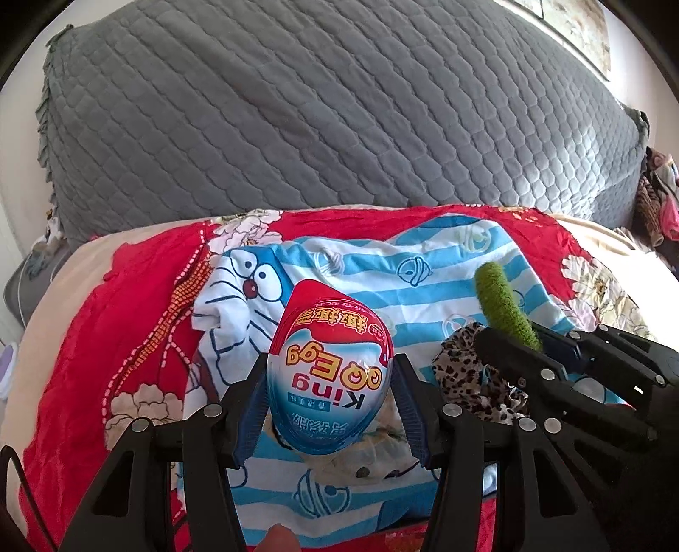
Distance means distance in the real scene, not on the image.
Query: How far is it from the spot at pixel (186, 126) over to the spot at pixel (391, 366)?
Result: ~47.1 cm
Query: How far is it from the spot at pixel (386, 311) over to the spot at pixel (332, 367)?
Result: ~16.4 cm
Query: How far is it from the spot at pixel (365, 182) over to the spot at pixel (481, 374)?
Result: ~37.7 cm
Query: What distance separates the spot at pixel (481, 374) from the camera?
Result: ~15.8 cm
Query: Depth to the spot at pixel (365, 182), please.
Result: ~43.5 cm
